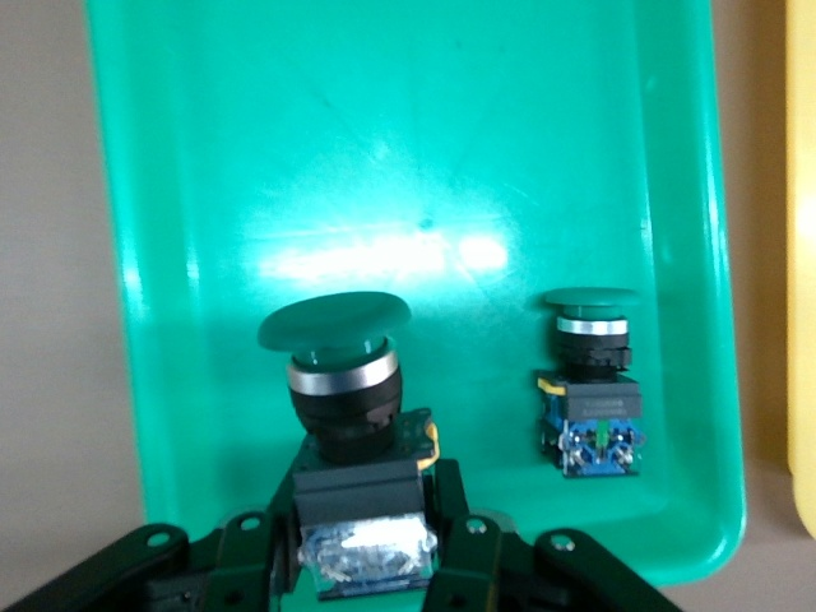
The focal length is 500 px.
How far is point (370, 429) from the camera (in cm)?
13.2
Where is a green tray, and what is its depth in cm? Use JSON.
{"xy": [191, 191], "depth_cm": 21.7}
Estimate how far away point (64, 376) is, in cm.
21.5
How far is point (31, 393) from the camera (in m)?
0.214
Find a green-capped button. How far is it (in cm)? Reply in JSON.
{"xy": [335, 321], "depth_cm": 14.0}
